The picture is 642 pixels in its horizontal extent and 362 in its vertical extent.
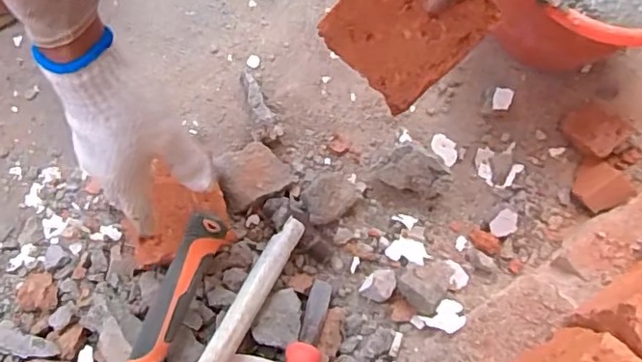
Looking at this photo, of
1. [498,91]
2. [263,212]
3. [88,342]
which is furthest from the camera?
[498,91]

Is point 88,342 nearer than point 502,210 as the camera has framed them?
Yes

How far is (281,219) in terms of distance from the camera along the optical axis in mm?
634

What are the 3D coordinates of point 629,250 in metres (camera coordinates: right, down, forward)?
(0.306, 0.073, 0.670)

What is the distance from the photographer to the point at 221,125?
711mm

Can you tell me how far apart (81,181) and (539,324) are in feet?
1.692

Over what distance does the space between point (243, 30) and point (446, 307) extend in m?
0.409

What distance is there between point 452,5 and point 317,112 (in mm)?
283

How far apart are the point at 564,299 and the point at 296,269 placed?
270 millimetres

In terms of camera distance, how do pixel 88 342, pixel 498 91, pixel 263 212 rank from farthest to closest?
pixel 498 91
pixel 263 212
pixel 88 342

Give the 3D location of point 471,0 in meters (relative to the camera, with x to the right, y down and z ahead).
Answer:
(0.105, -0.132, 0.467)

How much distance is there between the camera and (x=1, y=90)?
67.1cm

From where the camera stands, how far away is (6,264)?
0.603 meters

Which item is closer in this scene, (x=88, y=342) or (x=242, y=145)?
(x=88, y=342)

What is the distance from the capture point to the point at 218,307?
59.1 centimetres

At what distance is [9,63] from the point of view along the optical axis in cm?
68.1

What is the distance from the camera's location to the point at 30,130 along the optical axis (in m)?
0.664

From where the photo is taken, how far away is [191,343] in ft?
1.825

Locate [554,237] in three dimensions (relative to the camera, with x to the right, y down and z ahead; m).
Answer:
(0.249, 0.064, 0.710)

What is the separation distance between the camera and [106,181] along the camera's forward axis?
0.412 meters

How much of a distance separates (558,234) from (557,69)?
21.3 centimetres

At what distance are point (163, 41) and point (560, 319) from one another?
0.540 metres
